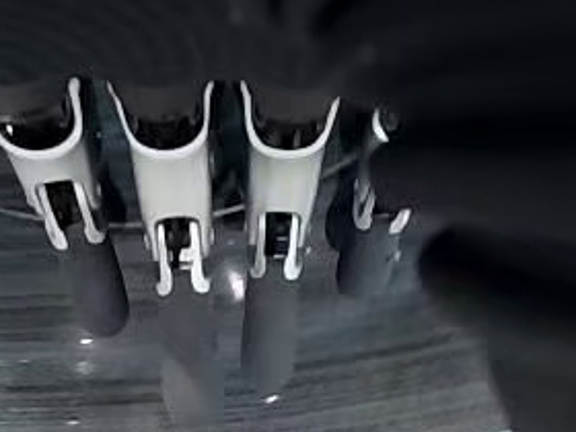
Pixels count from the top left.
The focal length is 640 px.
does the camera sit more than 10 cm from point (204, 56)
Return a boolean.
false

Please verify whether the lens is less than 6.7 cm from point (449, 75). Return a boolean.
true

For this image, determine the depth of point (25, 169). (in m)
0.117 m

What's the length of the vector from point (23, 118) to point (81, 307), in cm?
5.2 cm

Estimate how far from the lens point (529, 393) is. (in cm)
6.0 cm

